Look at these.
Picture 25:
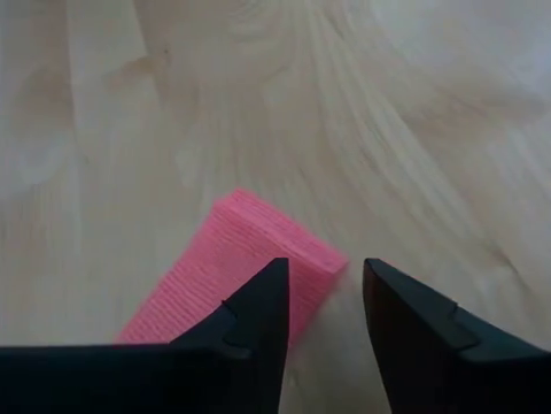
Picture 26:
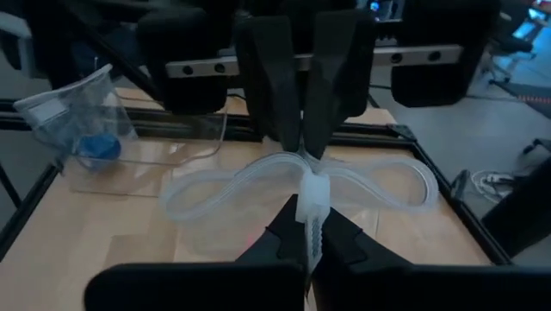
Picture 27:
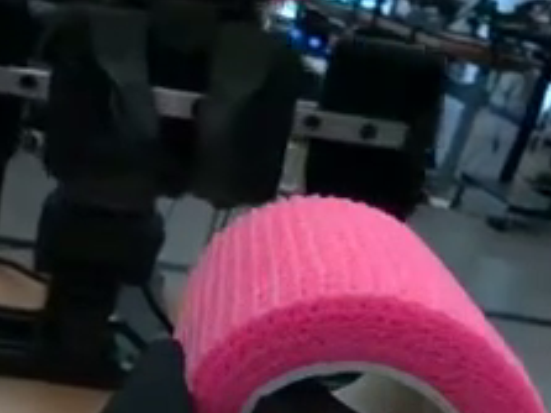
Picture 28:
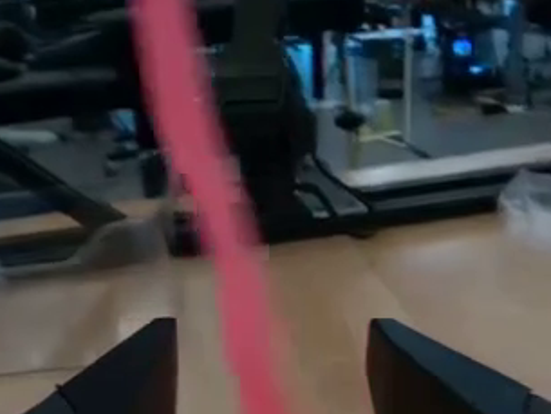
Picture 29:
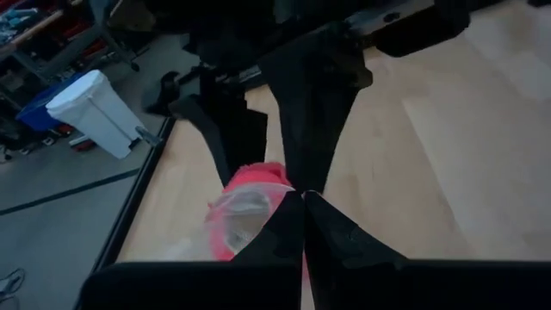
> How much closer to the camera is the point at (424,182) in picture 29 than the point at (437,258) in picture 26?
5.7 inches
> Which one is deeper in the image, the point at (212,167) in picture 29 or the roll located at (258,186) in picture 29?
the point at (212,167) in picture 29
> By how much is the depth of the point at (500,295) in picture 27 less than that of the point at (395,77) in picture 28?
38.4 inches
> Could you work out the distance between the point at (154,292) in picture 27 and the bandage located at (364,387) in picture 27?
approx. 23.2 inches
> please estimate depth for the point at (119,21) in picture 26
approx. 30.4 inches
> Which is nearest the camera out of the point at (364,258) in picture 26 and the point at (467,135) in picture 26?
the point at (364,258) in picture 26
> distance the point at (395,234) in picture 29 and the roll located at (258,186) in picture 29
approx. 8.9 inches
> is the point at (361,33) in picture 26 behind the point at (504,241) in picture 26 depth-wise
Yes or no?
no
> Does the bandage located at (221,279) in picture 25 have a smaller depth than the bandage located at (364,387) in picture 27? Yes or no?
no
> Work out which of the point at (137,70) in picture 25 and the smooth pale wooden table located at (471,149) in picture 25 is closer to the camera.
the smooth pale wooden table located at (471,149) in picture 25
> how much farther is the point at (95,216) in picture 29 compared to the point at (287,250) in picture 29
approx. 74.0 inches
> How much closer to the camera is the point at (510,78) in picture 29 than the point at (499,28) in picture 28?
167.7 inches
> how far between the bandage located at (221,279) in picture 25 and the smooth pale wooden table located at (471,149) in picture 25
approx. 3.9 inches
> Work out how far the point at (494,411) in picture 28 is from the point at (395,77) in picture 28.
approx. 180.6 inches
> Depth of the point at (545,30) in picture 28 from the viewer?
approx. 172.3 inches
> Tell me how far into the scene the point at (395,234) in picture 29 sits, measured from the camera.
approx. 11.5 inches
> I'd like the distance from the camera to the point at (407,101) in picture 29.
approx. 16.0 inches
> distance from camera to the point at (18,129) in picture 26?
approx. 20.3 inches
